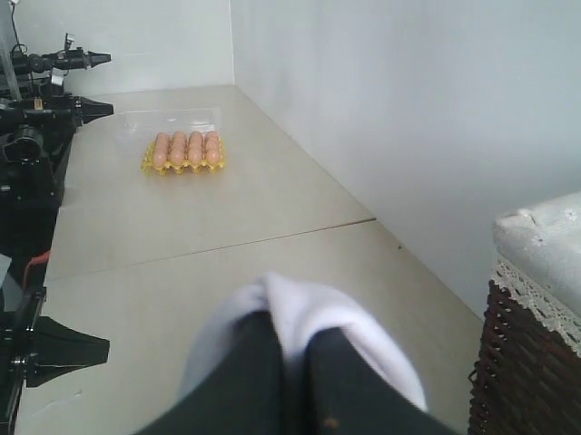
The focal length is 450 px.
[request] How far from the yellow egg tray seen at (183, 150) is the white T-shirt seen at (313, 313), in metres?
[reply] It's about 1.216 metres.
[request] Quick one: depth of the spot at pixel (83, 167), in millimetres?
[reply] I'd say 1249 millimetres.
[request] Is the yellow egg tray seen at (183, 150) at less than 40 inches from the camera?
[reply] no
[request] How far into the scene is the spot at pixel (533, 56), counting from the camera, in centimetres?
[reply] It's 58.7 centimetres away.
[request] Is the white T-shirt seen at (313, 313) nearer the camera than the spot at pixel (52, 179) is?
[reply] yes
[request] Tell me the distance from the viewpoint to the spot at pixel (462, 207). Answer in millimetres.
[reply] It's 759 millimetres away.
